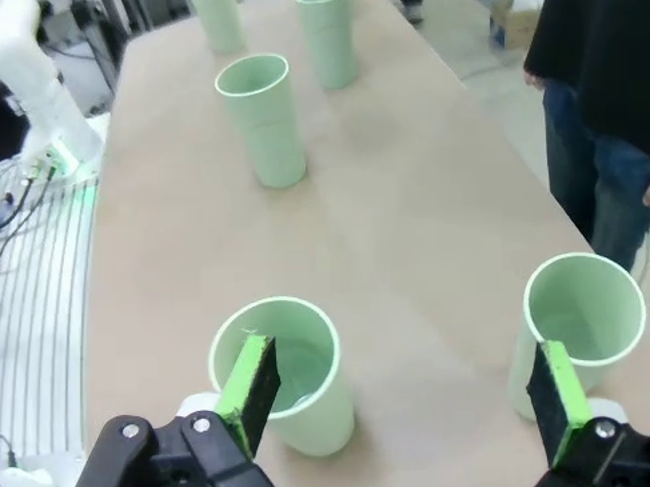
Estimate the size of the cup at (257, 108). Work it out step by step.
True size ≈ 17.3 cm
Edge pixels: (248, 57), (272, 187)
Apparent size = √((272 − 248)² + (187 − 57)²) = 132 px
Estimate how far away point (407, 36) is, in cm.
87.2
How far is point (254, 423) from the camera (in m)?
0.103
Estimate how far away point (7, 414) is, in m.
0.554
